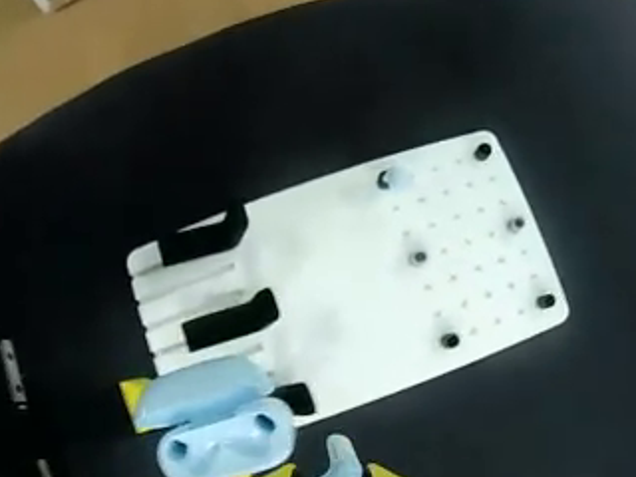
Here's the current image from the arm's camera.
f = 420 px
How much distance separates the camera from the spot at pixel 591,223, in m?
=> 0.293 m.
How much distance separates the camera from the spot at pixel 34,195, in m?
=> 0.328 m.
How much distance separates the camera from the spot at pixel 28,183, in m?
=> 0.332 m.
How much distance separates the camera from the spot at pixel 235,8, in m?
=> 1.311 m.
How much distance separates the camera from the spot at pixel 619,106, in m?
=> 0.323 m.
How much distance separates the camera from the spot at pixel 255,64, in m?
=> 0.344 m.
